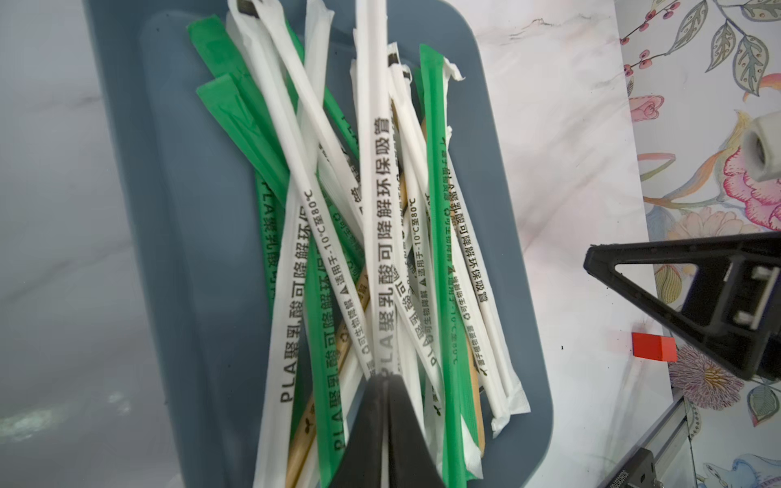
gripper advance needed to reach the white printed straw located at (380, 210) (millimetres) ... 57
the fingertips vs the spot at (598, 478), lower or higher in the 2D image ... higher
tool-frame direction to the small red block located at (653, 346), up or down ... down
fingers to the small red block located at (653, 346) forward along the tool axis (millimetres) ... 196
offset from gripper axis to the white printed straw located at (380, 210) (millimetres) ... 3 to the left and 42 up
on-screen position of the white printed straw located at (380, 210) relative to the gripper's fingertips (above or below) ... above
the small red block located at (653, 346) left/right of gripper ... right
